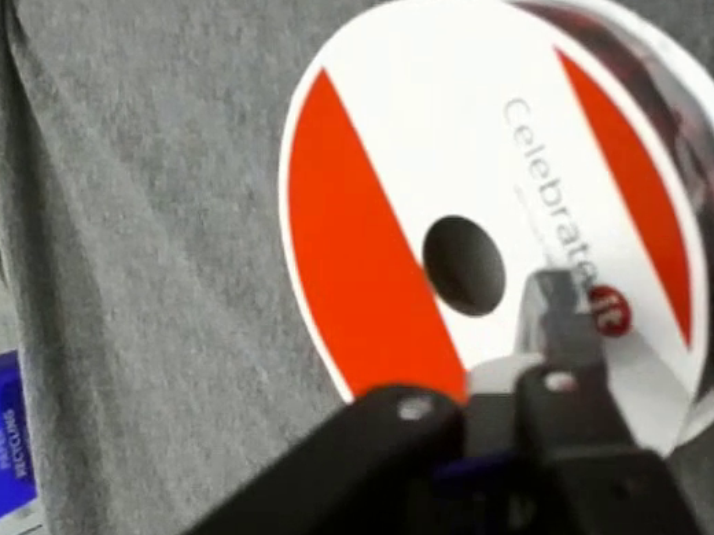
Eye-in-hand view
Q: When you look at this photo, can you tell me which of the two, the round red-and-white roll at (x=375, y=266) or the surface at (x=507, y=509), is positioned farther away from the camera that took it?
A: round red-and-white roll at (x=375, y=266)
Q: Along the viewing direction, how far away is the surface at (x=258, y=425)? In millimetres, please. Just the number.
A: 299
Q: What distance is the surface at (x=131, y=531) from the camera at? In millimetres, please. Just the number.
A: 381
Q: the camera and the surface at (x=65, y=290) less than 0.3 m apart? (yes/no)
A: No
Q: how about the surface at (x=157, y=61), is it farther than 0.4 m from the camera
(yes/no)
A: No
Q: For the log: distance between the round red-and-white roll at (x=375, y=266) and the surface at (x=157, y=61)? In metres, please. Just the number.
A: 0.119
